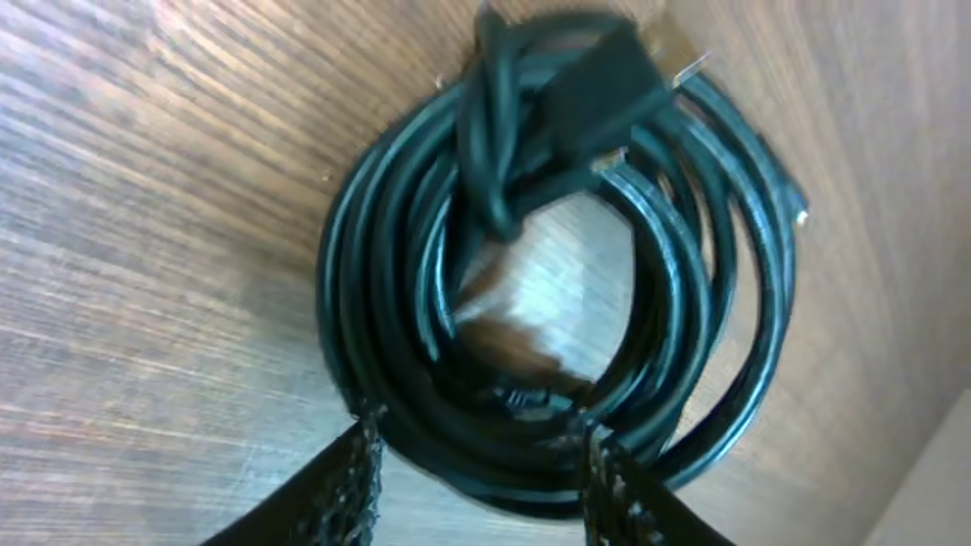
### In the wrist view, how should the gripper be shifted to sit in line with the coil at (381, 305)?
2 centimetres to the left; 2 centimetres up.

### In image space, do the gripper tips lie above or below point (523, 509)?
Above.

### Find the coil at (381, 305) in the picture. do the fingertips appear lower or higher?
Lower.

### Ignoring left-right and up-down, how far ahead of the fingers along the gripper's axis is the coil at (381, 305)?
Around 2 centimetres.

